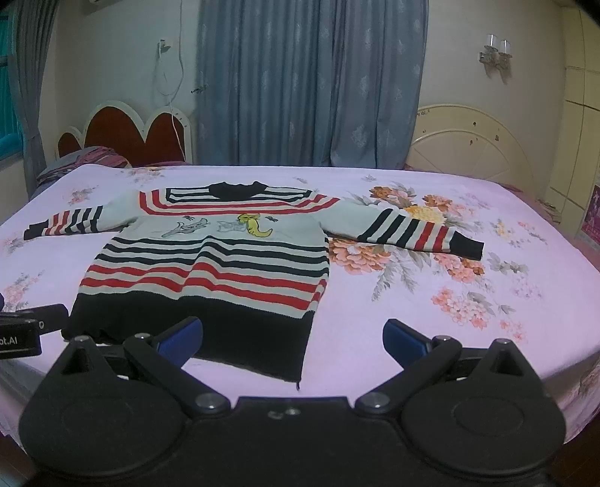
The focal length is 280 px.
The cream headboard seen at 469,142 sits 1855 millimetres from the camera.
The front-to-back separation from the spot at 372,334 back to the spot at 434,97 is 1349 millimetres.
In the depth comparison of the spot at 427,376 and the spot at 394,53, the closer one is the spot at 427,376.
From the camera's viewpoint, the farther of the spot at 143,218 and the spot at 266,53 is the spot at 266,53.
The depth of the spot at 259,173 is 880 millimetres.
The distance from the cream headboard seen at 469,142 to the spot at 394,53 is 967 millimetres.
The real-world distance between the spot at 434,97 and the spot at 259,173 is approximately 1704 millimetres.
